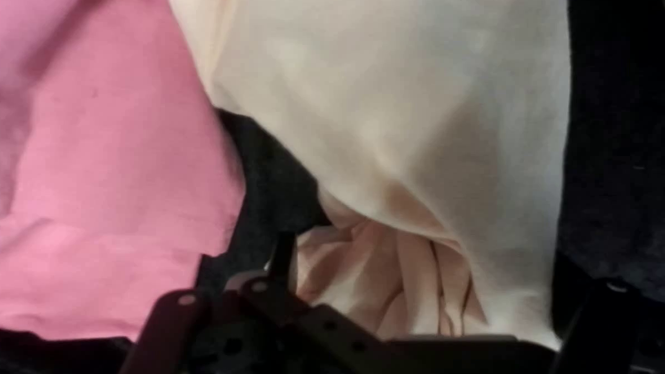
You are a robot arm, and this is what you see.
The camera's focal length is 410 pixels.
What's the distance from my viewpoint to the peach cloth at (396, 99)? Write numbers in words. Thirteen centimetres
Which is the more distant of the spot at (484, 14) and the spot at (582, 194)? The spot at (582, 194)
Taking depth into account, what's the distance between the spot at (319, 249) and the peach cloth at (396, 99)? Write numbers in words. Eight centimetres
I'd like to know which is nearer the camera: the spot at (256, 173) or the spot at (444, 88). The spot at (444, 88)
From the camera, how far is the spot at (319, 249)? Write numbers in words. Eighteen centimetres
Which has the larger distance to the camera, the spot at (53, 229) or the spot at (340, 357)? The spot at (53, 229)
